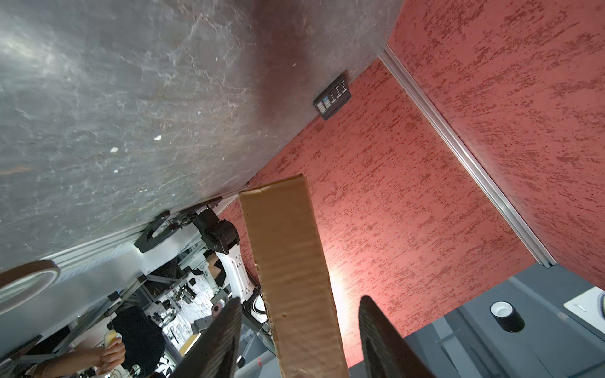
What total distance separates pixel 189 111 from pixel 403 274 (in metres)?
0.965

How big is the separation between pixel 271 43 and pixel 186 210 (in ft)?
1.577

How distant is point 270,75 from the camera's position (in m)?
0.341

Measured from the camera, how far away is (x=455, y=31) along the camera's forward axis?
45.7 centimetres

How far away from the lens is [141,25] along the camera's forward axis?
0.157 m

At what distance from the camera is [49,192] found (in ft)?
0.720

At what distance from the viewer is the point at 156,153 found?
0.296 metres

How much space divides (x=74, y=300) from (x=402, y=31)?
3.714ft

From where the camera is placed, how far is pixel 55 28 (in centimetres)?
12.7

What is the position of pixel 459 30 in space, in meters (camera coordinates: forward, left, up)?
(0.447, -0.335, 0.309)

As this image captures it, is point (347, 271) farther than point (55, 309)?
Yes

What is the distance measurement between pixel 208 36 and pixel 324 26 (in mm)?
212

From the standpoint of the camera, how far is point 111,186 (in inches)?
11.18

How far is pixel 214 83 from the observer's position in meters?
0.266

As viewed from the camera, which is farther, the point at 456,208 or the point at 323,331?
the point at 456,208

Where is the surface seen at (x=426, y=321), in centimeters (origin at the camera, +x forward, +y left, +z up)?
(91.9, -54.8, -54.1)

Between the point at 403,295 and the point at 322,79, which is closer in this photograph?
the point at 322,79

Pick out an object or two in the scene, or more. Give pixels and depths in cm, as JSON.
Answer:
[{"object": "cardboard", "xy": [291, 261], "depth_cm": 16.0}]
